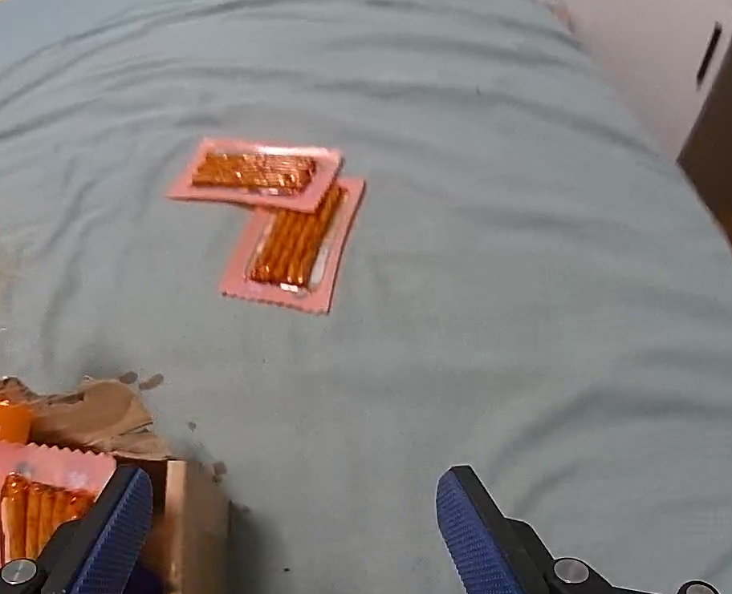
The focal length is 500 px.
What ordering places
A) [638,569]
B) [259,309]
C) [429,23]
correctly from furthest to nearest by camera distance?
1. [429,23]
2. [259,309]
3. [638,569]

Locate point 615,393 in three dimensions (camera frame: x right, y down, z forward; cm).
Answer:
(13.9, 4.9, 25.1)

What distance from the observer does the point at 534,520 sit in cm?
21.1

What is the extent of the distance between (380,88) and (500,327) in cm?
23.7

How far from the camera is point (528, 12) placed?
0.531 metres

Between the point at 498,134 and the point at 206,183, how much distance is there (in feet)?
0.723

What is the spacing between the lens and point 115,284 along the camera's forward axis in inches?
11.06

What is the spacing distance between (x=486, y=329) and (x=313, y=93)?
246 millimetres

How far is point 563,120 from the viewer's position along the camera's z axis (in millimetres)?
390

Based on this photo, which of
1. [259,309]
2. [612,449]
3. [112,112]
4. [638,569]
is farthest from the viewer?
[112,112]

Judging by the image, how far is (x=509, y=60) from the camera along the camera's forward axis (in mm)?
442

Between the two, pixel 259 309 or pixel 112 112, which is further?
pixel 112 112

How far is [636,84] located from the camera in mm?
911

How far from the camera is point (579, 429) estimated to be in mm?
239

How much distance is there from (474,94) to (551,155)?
90 millimetres

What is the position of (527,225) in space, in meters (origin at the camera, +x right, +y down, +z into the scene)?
(0.106, -0.048, 0.317)

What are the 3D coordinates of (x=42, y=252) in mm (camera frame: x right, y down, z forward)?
(-221, -36, 297)

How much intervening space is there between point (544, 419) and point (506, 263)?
3.90 inches

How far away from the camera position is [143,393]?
24.1 cm

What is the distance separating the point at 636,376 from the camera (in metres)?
0.257

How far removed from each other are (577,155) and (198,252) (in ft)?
0.954

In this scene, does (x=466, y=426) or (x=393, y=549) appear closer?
(x=393, y=549)

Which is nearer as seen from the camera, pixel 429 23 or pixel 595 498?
pixel 595 498
